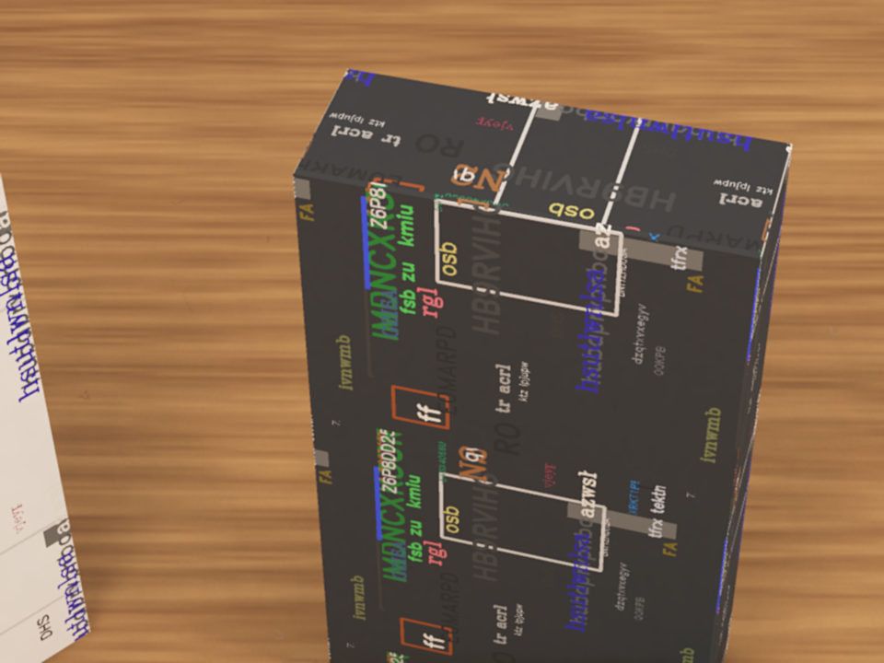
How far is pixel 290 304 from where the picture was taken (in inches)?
25.27

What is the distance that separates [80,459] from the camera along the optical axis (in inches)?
23.58

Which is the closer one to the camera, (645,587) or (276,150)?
(645,587)

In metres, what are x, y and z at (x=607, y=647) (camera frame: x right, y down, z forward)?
(0.038, 0.073, 0.506)

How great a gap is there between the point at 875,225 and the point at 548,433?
0.235 meters

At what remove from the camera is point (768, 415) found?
0.608 meters

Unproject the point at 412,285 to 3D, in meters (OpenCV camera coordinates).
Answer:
(-0.006, -0.009, 0.444)

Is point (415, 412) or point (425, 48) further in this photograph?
point (425, 48)

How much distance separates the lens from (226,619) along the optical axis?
559 mm

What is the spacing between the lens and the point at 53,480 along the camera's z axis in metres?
0.514

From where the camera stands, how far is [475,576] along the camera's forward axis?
502 millimetres

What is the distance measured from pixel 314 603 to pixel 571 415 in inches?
5.19

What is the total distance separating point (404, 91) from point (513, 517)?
0.325ft

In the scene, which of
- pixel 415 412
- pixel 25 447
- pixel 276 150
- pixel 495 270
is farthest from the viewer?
pixel 276 150

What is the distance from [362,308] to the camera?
0.452 meters

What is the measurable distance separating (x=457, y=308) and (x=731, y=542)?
0.090 metres

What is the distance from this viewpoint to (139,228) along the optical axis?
66.6 centimetres
